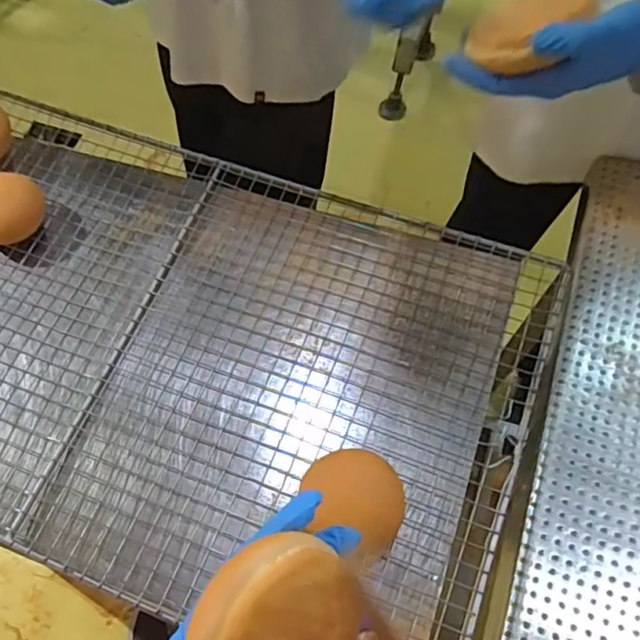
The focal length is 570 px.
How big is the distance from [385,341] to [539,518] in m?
0.239

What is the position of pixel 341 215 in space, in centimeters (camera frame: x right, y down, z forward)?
(1.8, -12.1, 76.8)

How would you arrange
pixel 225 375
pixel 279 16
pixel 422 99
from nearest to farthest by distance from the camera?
pixel 225 375, pixel 279 16, pixel 422 99

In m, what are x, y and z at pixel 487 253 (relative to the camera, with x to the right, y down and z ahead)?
(0.191, -0.069, 0.763)

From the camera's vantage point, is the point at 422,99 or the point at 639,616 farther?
the point at 422,99

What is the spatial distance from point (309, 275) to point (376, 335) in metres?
0.111

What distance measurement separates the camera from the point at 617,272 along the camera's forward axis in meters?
0.752

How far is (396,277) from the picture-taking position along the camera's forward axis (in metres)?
0.726

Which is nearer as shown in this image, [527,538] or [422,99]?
[527,538]

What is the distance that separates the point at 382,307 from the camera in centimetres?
70.2

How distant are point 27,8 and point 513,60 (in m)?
2.530

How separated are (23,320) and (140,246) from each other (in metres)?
0.171

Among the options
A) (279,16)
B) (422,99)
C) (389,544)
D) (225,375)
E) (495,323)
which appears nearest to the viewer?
(389,544)

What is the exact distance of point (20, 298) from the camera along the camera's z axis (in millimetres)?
662

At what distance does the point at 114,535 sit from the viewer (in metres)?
0.515

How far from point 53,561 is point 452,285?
0.538 meters

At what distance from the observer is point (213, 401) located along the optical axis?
2.008ft

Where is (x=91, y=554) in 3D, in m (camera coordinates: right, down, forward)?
(-0.223, 0.229, 0.502)

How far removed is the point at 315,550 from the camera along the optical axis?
260 mm

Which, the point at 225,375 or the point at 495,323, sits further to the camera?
the point at 495,323

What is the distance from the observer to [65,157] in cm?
77.6

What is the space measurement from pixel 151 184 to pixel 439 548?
1.849 ft

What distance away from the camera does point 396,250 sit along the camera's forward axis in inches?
29.49
